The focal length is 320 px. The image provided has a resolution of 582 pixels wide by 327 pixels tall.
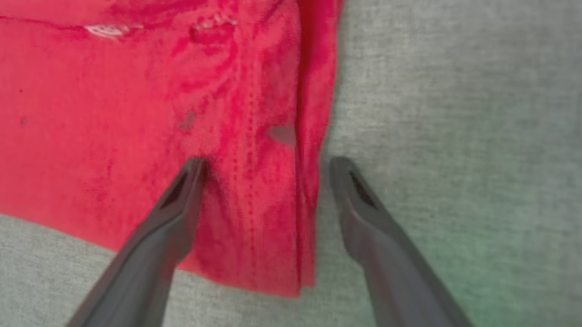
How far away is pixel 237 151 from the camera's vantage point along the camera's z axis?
0.097 metres

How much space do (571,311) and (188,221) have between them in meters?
0.103

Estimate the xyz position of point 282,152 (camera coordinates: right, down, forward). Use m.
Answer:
(-0.003, -0.003, 0.094)

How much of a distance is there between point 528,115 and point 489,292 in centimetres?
4.8

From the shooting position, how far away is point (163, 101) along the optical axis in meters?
0.104

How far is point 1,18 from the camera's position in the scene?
0.121 m

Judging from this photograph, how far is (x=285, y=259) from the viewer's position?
9.8 centimetres

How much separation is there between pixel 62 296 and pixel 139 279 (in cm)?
9.6

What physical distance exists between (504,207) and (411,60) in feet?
0.152

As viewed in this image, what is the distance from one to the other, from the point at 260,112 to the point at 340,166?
2.8cm

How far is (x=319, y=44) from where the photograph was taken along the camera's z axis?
0.300 feet

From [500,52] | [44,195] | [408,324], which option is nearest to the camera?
[408,324]

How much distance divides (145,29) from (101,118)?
3.7 centimetres

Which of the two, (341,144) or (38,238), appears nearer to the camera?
(341,144)

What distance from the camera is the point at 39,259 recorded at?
5.00 inches

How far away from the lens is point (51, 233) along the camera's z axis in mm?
124

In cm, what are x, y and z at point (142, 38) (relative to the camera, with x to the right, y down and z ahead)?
(-5.3, -4.5, 10.5)

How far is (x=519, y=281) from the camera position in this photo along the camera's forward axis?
8.8 cm

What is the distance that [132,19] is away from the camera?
102 millimetres

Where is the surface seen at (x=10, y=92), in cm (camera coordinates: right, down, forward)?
(-12.1, -3.0, 12.1)

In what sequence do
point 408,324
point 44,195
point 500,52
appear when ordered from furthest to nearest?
1. point 44,195
2. point 500,52
3. point 408,324

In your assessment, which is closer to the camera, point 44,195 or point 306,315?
point 306,315
